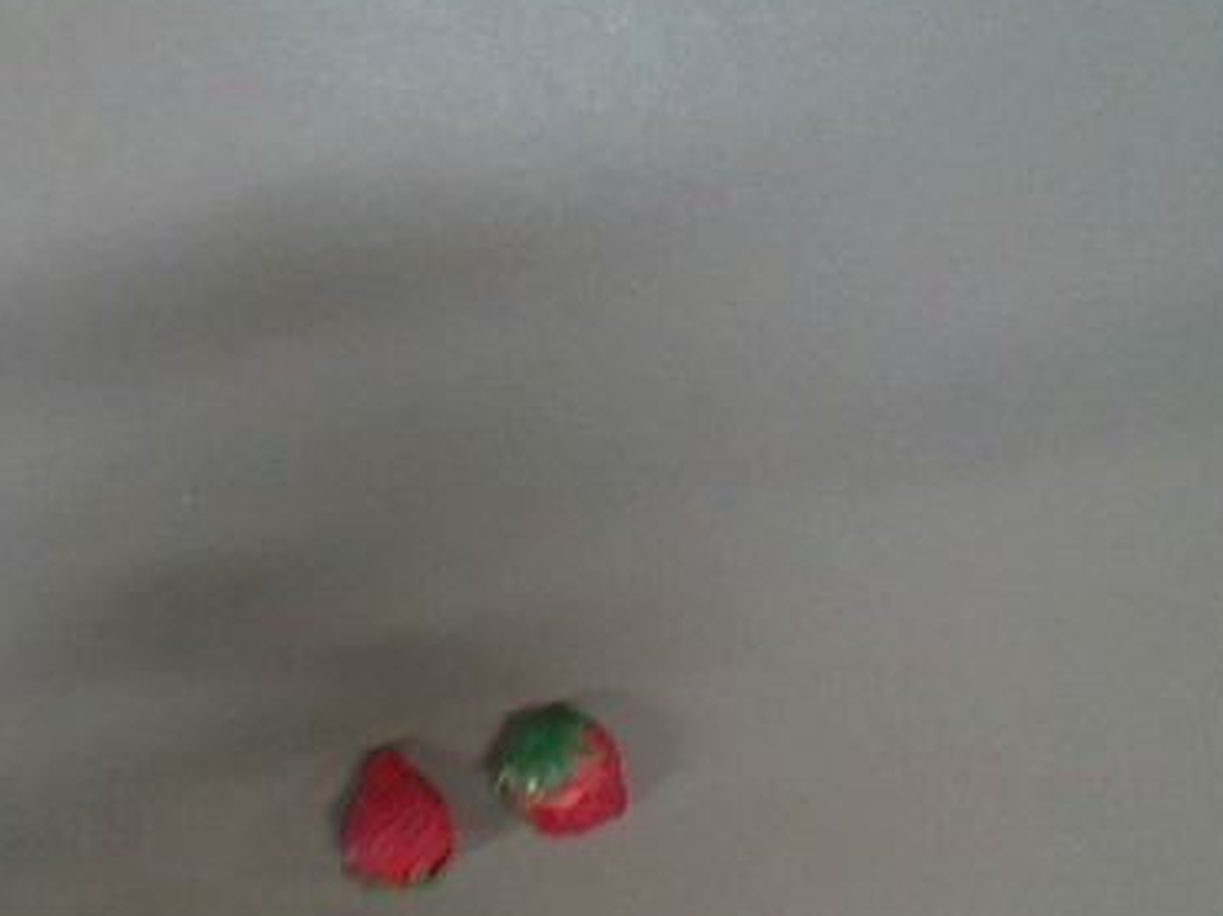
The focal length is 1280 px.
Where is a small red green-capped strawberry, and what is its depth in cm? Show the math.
Location: (556, 765)
Edge pixels: (542, 710), (573, 832)
Size in pixels = sqrt((573 - 542)**2 + (832 - 710)**2) = 126 px
Actual size ~ 3.3 cm
Depth = focal length * actual size / size in pixels = 1280 * 3.3 / 126 = 33.5 cm
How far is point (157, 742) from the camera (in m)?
0.351
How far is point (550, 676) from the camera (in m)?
0.344
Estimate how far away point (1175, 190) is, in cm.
30.2
